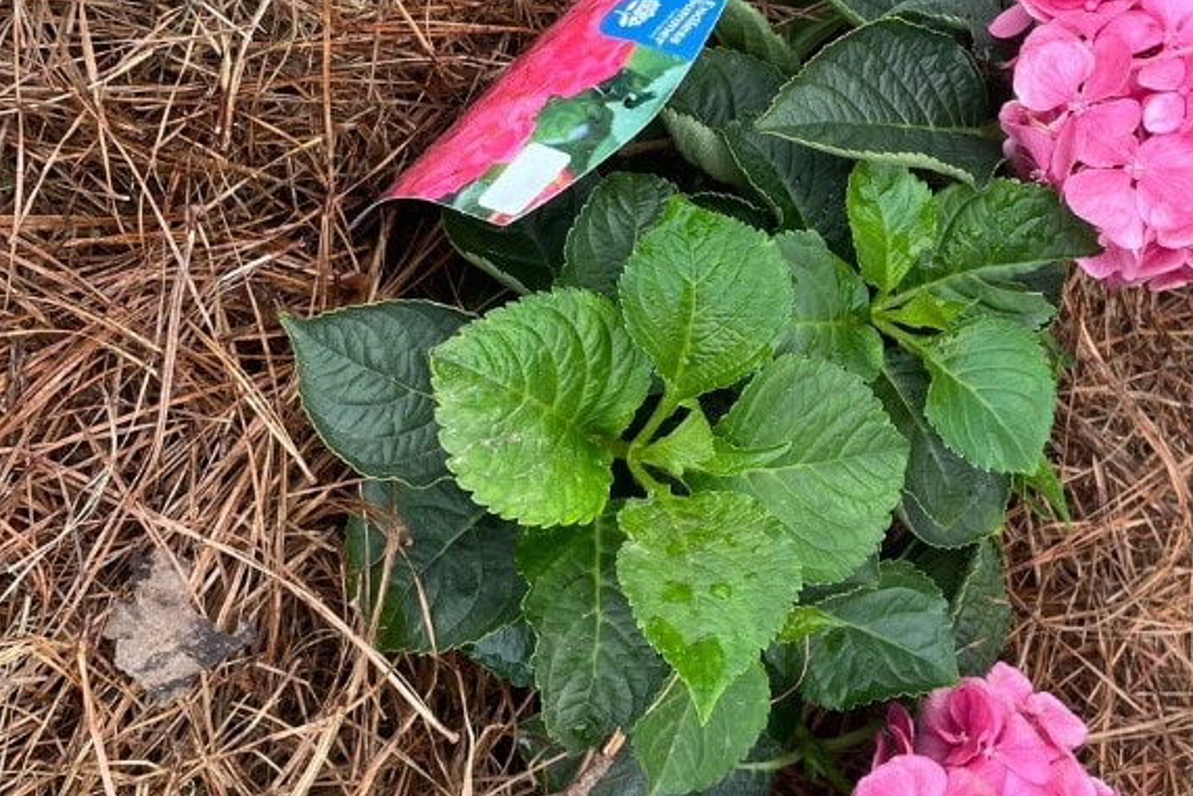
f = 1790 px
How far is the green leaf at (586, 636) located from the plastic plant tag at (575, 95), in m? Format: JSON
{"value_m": 0.207}
